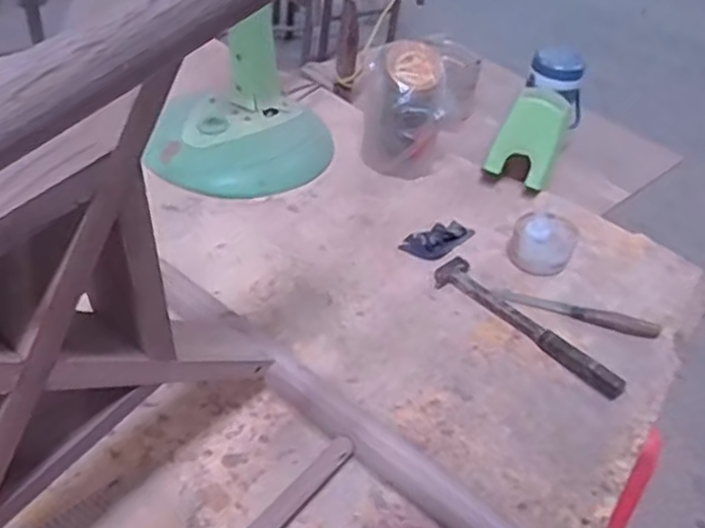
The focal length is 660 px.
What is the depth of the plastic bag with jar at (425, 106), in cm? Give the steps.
Opposite edges: (411, 39), (411, 178)
Physical size ~ 22.3 cm
Size in the image = 178 - 39 = 139 px
Distance from the camera = focal length * physical size / size in the image = 660 * 22.3 / 139 = 105.9 cm
